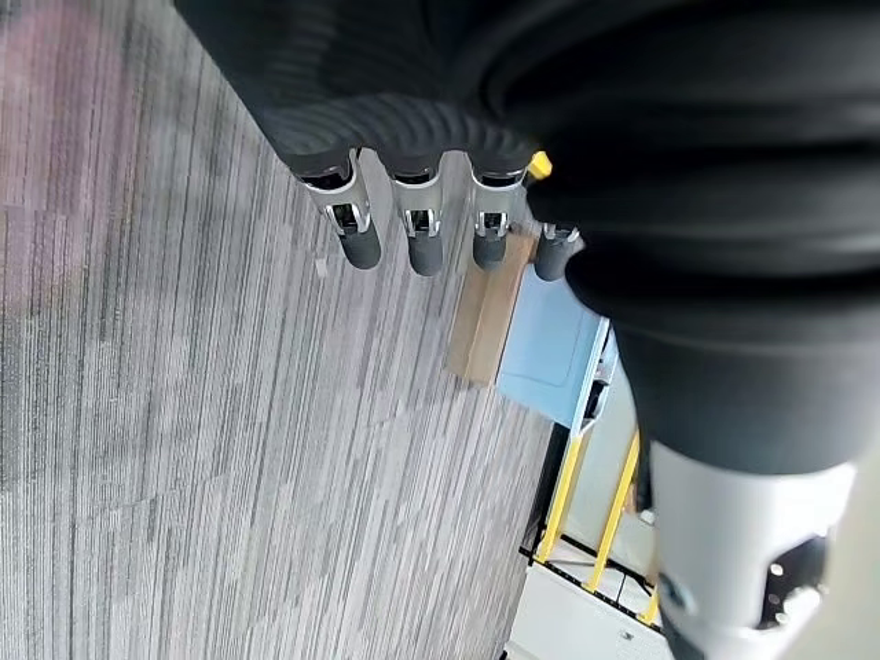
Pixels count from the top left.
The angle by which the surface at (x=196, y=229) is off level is 0 degrees.
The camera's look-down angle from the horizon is 33 degrees.
